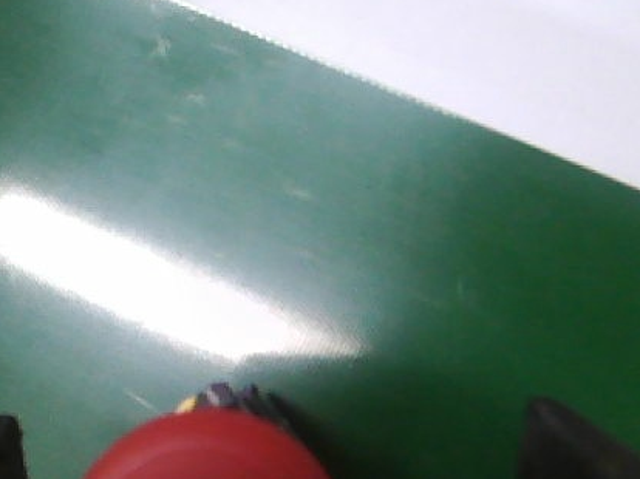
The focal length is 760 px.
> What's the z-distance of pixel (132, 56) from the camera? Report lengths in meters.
0.187
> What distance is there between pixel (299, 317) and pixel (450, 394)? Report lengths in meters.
0.038
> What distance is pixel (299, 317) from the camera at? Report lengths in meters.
0.174
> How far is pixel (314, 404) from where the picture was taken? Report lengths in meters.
0.170
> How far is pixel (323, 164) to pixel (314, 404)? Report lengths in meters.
0.056
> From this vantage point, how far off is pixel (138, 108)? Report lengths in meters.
0.184
